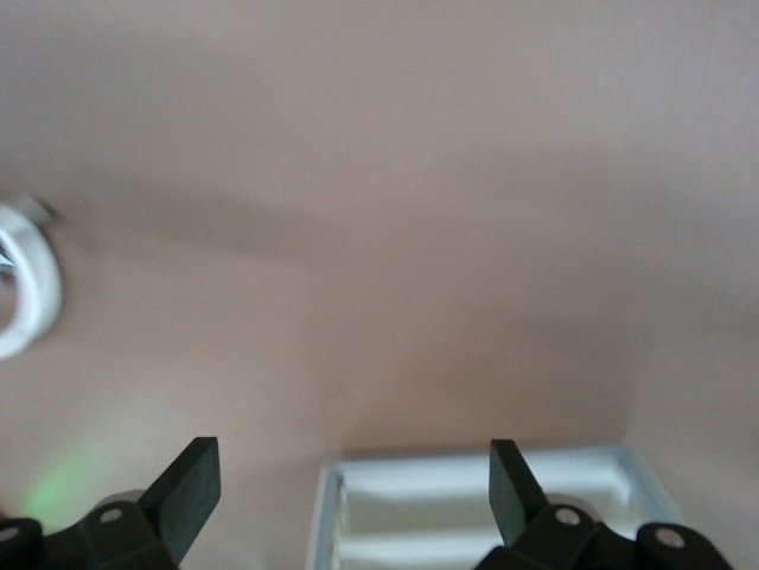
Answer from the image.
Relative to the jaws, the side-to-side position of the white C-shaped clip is 10 inches left.
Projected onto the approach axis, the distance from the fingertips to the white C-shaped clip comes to 7 inches.
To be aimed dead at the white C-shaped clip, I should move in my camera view up.
